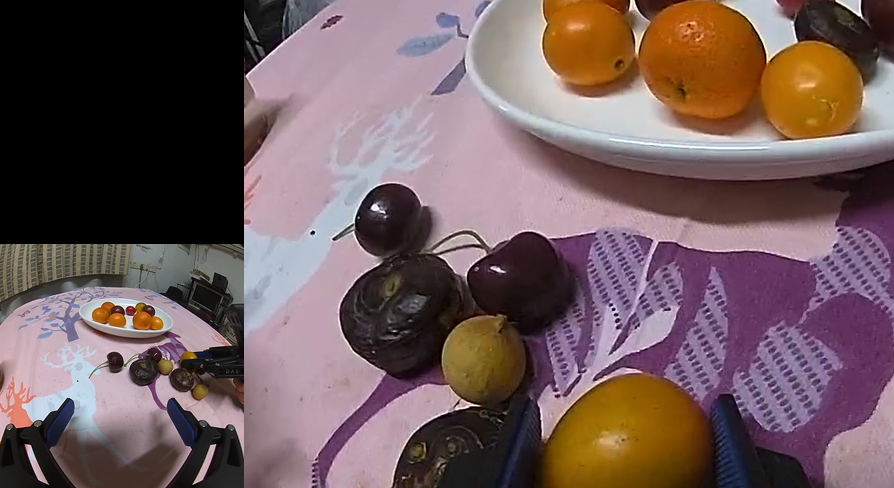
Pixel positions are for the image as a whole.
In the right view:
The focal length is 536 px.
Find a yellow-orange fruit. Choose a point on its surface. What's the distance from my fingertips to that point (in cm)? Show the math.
Where the fingertips would meet: at (630, 423), depth ~ 12.9 cm
Yellow-orange fruit: at (623, 470), depth ~ 9.8 cm
Ahead = object depth - fingertip depth = 9.8 - 12.9 = -3.1 cm
Right of the fingertips ~ -0.2 cm
Down from the fingertips ~ 0.1 cm
Total distance = sqrt(ahead**2 + right**2 + down**2) = sqrt((-3.1)**2 + (-0.2)**2 + 0.1**2) = 3.1 cm
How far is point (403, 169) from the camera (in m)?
0.235
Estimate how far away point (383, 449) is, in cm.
14.8
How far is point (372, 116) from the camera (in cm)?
28.0
